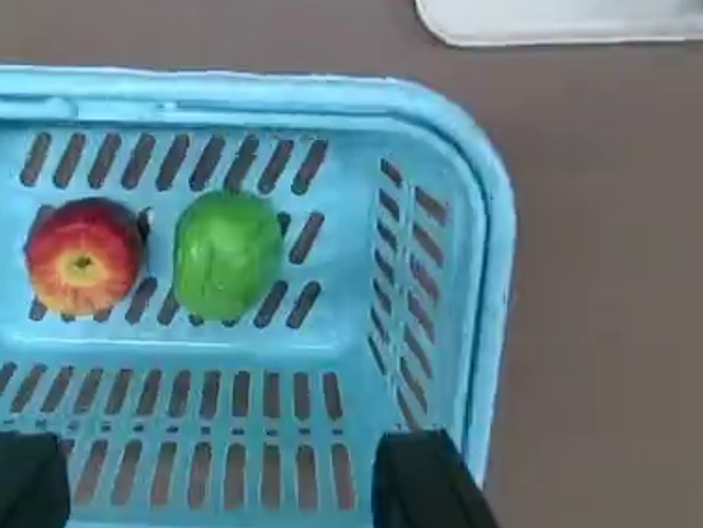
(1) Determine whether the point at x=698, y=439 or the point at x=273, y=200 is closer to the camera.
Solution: the point at x=273, y=200
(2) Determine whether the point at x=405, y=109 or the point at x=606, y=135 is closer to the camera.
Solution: the point at x=405, y=109
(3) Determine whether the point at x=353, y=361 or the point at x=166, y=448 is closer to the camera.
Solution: the point at x=166, y=448
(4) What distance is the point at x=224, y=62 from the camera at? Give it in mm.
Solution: roughly 432 mm
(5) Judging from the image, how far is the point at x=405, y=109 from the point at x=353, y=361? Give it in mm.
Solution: roughly 242 mm
